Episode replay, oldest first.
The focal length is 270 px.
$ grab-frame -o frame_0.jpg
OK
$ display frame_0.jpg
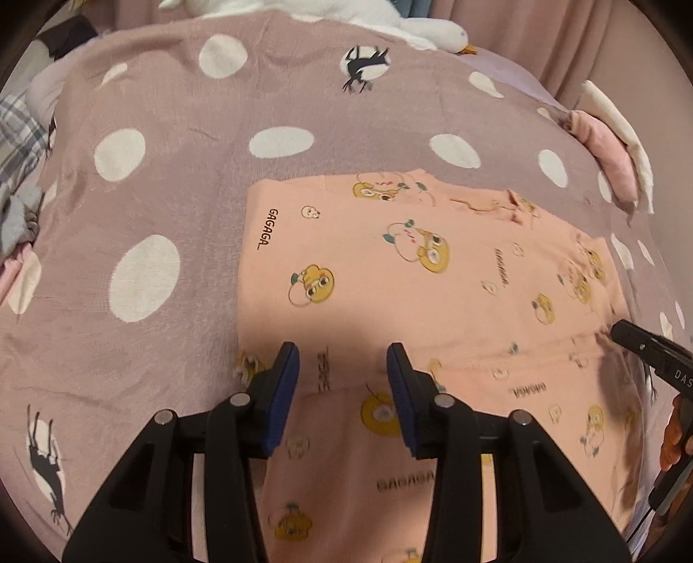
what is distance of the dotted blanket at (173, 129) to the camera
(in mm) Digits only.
211

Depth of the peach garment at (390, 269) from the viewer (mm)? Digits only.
161

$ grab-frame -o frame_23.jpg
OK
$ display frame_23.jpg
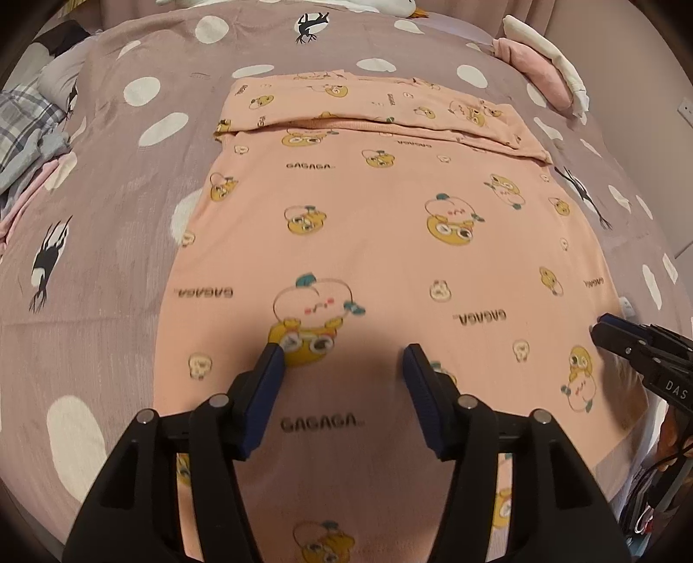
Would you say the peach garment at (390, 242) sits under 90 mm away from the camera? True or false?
false

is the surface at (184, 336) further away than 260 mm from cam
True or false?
false

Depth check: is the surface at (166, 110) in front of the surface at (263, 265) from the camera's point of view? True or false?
false

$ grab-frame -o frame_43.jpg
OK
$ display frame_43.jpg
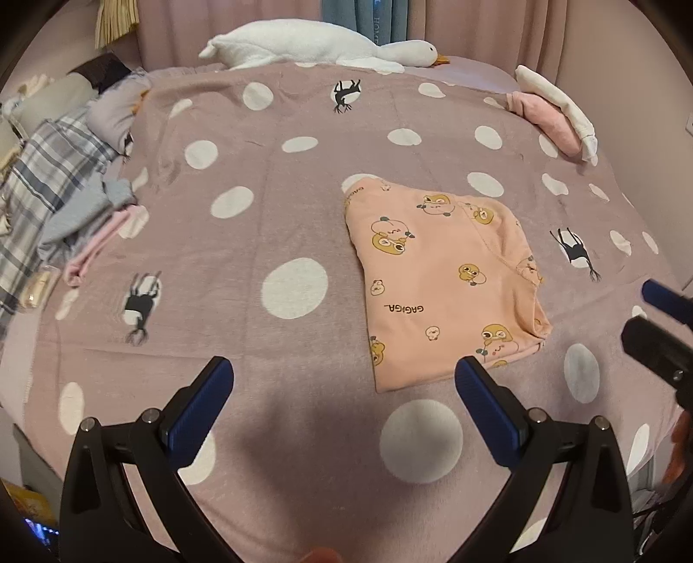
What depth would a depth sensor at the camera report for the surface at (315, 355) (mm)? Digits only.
220

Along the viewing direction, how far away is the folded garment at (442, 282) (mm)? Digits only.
237

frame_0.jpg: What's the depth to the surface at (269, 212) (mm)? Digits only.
170

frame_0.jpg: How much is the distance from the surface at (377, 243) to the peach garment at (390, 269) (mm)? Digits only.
21

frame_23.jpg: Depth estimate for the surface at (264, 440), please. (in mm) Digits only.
96

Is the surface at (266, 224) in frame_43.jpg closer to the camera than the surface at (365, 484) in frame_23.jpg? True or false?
false

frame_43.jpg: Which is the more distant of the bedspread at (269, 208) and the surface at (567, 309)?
bedspread at (269, 208)

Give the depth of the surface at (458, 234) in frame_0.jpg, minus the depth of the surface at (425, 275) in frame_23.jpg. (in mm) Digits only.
49

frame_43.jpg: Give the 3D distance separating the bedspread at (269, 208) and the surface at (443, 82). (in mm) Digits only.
609

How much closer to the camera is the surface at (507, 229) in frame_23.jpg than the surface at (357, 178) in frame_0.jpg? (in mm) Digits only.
46

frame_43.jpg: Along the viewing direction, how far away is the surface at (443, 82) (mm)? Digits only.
537

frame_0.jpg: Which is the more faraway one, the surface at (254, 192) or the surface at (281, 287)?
surface at (254, 192)

